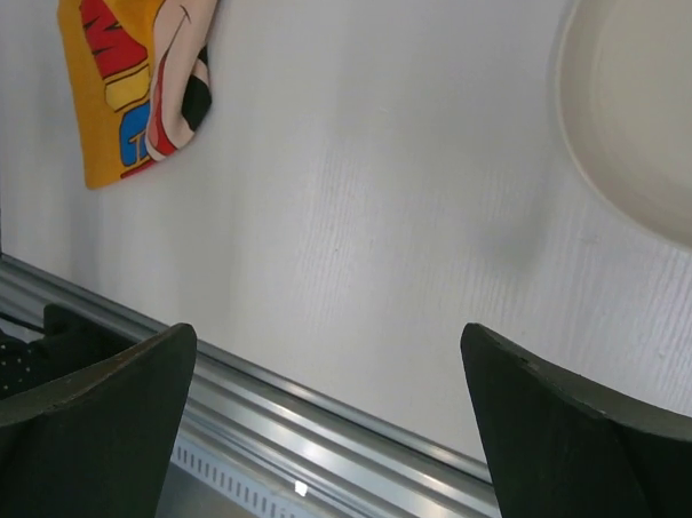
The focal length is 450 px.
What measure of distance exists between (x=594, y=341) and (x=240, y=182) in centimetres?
30.0

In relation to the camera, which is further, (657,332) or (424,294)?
(424,294)

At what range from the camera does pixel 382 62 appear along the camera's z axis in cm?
32.0

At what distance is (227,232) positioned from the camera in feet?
1.36

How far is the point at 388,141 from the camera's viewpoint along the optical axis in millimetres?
326

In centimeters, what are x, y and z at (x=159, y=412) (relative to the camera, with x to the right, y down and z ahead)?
(-4.9, 4.0, 11.6)

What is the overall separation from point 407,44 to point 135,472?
0.30 m

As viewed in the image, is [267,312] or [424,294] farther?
[267,312]

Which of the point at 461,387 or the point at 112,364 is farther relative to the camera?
the point at 461,387

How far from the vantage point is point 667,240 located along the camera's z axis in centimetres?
25.4

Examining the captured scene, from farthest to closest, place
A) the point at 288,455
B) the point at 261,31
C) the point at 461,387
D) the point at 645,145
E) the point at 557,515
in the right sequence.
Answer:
the point at 288,455
the point at 261,31
the point at 461,387
the point at 645,145
the point at 557,515

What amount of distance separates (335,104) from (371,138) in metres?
0.04

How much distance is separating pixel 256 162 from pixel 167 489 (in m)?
0.39

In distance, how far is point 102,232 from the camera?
505 mm

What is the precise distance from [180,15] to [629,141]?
35.7 cm

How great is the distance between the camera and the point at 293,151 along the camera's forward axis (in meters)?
0.37

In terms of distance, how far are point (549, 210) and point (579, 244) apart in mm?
27

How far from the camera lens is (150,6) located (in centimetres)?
39.2

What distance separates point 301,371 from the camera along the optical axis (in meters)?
0.39

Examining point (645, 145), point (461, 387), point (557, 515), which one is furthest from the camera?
point (461, 387)

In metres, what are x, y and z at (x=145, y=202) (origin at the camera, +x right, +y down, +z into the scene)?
(-0.209, -0.058, 0.463)

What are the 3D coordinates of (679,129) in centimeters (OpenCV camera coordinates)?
(18.1, -7.0, 24.5)

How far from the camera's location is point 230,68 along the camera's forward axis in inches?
15.20
